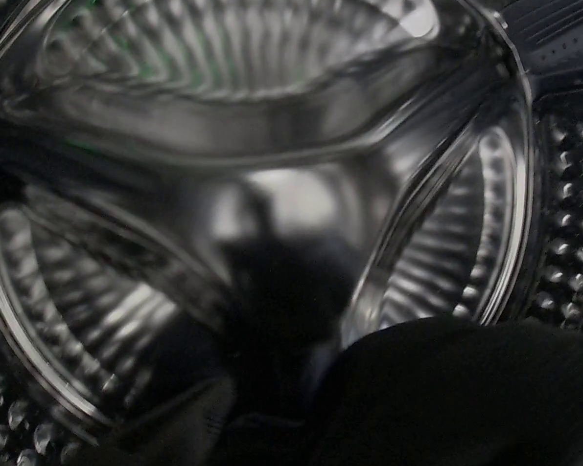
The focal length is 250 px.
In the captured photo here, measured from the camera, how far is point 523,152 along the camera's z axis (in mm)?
186

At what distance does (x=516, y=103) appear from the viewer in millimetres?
172

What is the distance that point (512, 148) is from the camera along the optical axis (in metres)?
0.185

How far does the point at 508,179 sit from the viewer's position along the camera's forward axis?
0.201 m

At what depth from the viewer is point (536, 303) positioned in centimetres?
18.3

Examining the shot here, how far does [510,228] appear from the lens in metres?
0.212

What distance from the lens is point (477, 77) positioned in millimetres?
161
